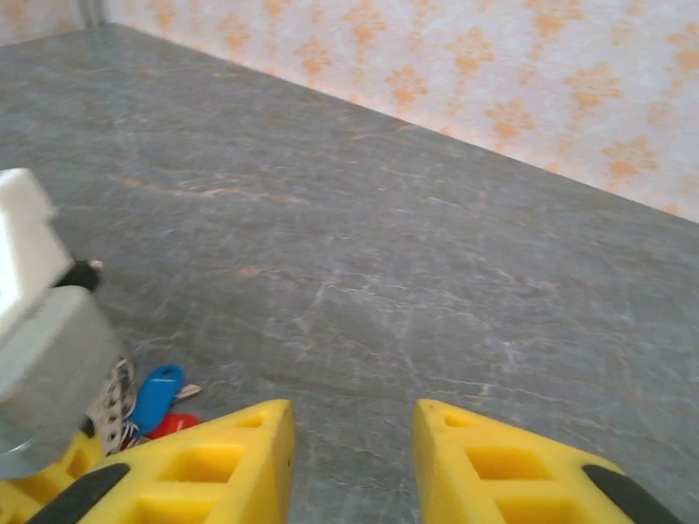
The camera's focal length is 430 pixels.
farther object (the spot at pixel (x=169, y=59) | the spot at pixel (x=63, y=319)) - The spot at pixel (x=169, y=59).
farthest of the spot at pixel (x=250, y=268) and the spot at pixel (x=174, y=51) - The spot at pixel (x=174, y=51).
the spot at pixel (x=321, y=130) z-depth - 525 mm.
the spot at pixel (x=0, y=285) camera distance - 101 mm.
the spot at pixel (x=604, y=343) distance to camera - 330 mm.
3D distance between the spot at pixel (x=169, y=59) and the spot at pixel (x=321, y=130) - 292 mm.
